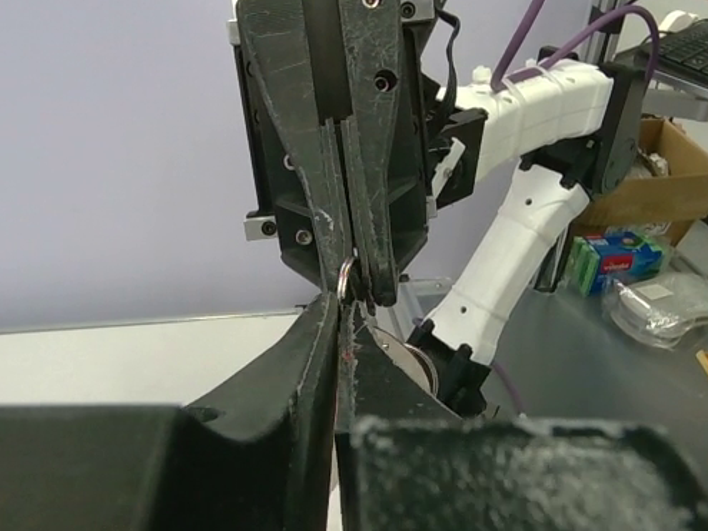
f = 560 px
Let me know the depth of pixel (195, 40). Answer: 63.5 cm.
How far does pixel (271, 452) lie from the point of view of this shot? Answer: 5.2 cm.
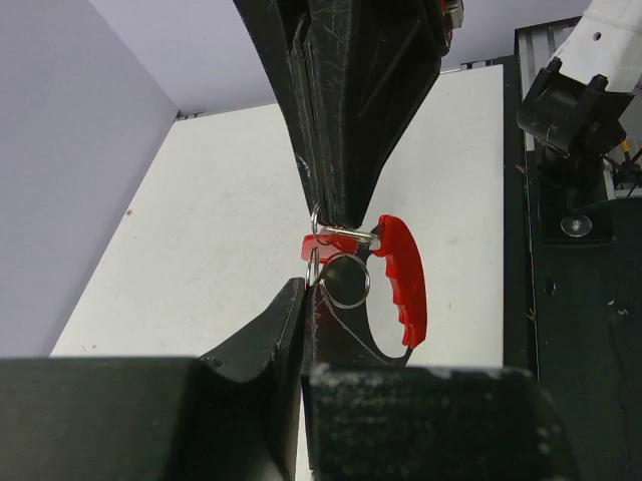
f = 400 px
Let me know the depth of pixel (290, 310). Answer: 11.0 cm.
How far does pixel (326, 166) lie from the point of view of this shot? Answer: 14.4 cm.
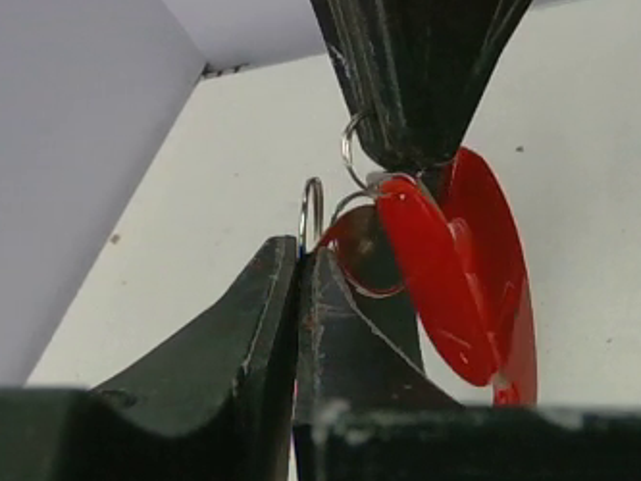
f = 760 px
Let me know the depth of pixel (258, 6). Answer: 91.8 cm.
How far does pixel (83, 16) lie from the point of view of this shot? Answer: 84.2 cm.
